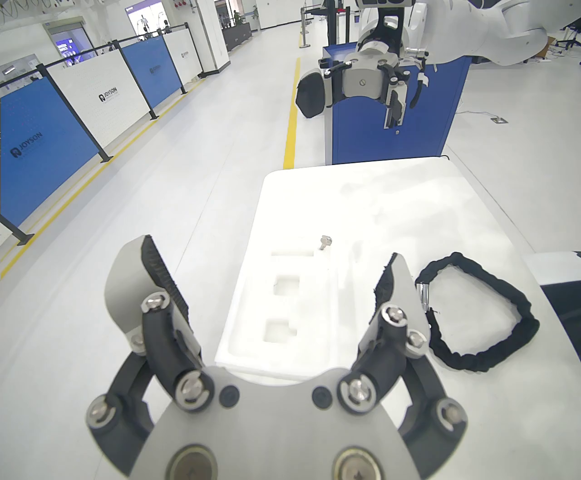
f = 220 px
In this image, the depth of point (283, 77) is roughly 13 feet.
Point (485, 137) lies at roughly 6 feet from the camera.
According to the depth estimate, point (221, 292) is 4 feet from the camera.
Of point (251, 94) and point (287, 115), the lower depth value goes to point (287, 115).
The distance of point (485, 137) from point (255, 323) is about 8 feet.
